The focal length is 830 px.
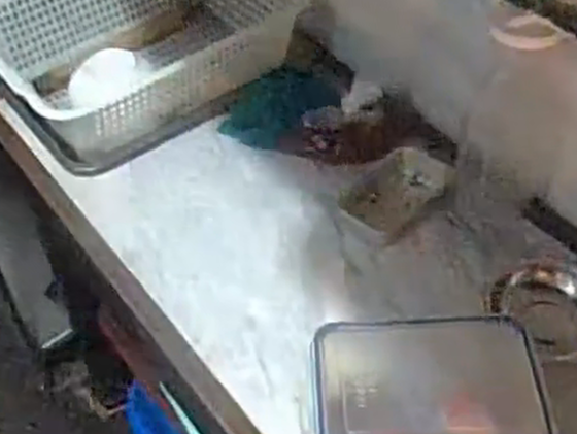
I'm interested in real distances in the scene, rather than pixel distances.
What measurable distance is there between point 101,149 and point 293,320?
13.11 inches

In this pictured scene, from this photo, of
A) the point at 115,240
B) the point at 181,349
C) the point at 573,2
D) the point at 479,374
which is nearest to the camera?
the point at 573,2

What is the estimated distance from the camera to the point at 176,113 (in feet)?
3.52

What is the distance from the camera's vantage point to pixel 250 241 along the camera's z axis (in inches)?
36.91

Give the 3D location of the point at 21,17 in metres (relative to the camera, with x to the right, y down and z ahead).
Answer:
(-0.377, -0.282, 1.144)

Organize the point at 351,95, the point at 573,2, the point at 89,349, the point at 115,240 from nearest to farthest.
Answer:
the point at 573,2 < the point at 115,240 < the point at 351,95 < the point at 89,349

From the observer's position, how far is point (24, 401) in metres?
1.62

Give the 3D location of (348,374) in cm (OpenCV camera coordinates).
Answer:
(4.7, 12.3, 64.7)

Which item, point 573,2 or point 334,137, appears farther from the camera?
point 334,137

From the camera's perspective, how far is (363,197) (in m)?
0.97

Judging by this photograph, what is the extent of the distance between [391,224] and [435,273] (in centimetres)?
8.4

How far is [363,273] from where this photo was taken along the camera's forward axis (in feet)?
2.94

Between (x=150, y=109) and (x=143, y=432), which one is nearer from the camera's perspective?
(x=150, y=109)

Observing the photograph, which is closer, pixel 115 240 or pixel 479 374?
pixel 479 374

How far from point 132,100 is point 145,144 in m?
0.06

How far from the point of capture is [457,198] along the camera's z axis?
949 millimetres

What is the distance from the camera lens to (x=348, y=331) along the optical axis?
2.192ft

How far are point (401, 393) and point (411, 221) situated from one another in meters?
0.32

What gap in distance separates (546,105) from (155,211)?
450 mm

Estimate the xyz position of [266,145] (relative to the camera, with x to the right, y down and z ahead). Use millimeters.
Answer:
(-28, -91, 1051)

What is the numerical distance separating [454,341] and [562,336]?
0.596 feet

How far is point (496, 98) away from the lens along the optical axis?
866mm

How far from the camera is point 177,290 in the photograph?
0.89 metres
